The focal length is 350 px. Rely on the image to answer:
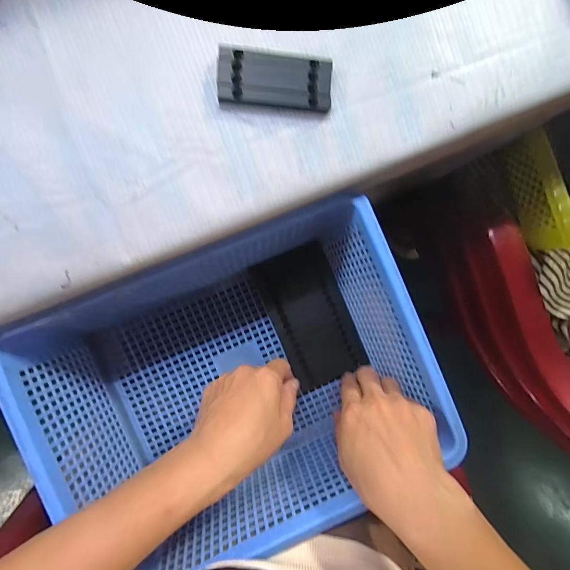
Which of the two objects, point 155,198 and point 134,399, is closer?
point 155,198

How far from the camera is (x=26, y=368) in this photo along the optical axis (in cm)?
26.3

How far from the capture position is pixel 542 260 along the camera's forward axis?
45.3 cm

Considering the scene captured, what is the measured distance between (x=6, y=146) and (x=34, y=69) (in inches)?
2.04

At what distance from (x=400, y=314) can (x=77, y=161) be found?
255 millimetres

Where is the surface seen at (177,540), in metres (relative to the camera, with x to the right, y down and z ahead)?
(-0.091, 0.216, 0.294)

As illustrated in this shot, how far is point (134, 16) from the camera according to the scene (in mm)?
225

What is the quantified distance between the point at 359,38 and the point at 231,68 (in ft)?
0.308

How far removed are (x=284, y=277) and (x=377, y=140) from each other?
15.9cm

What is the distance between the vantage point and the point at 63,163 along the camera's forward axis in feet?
0.730

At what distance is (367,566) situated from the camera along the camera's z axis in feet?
0.890

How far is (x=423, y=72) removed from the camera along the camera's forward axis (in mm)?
249

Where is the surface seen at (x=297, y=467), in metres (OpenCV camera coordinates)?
(0.011, 0.171, 0.325)

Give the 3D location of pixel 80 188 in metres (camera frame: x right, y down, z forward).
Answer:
(-0.133, -0.063, 0.226)

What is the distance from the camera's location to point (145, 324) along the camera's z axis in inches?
13.57

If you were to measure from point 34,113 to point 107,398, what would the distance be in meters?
0.246

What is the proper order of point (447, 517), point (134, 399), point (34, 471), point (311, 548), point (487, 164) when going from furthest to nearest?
point (487, 164)
point (134, 399)
point (311, 548)
point (34, 471)
point (447, 517)

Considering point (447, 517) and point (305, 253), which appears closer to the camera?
point (447, 517)

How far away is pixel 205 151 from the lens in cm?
23.4

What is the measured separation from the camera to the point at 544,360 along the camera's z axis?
398mm

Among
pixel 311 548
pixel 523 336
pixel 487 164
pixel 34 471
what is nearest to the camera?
pixel 34 471

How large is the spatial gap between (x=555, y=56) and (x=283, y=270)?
0.272 m

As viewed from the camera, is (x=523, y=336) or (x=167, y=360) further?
(x=523, y=336)
